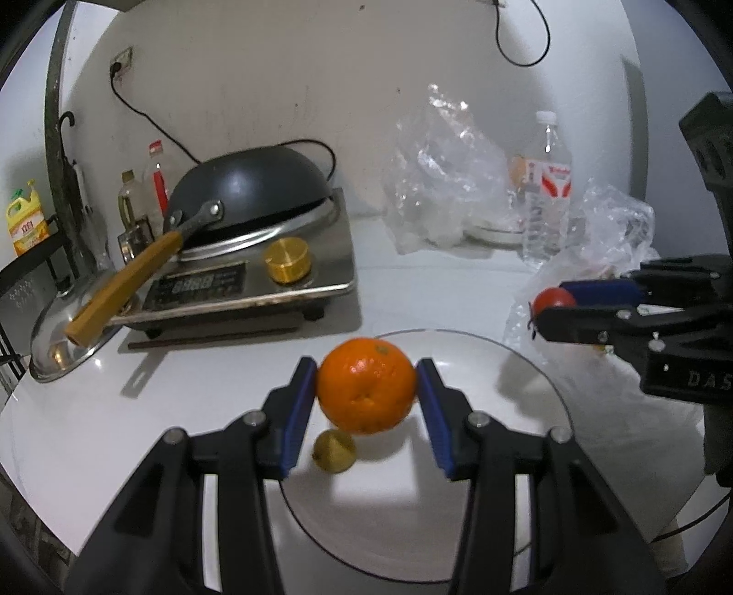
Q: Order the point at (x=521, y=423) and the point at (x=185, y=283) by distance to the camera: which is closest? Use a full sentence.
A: Depth-wise, of the point at (x=521, y=423) and the point at (x=185, y=283), the nearer is the point at (x=521, y=423).
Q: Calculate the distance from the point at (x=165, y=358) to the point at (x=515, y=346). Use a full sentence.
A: Going straight from the point at (x=165, y=358) to the point at (x=515, y=346) covers 36.3 cm.
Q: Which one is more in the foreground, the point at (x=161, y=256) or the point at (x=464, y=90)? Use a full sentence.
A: Between the point at (x=161, y=256) and the point at (x=464, y=90), the one closer to the camera is the point at (x=161, y=256).
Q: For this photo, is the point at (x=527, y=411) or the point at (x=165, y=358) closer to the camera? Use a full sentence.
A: Comparing how far the point at (x=527, y=411) and the point at (x=165, y=358) are from the camera, the nearer is the point at (x=527, y=411).
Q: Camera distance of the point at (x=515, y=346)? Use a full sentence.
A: Seen from the camera, the point at (x=515, y=346) lies at a depth of 22.0 cm.
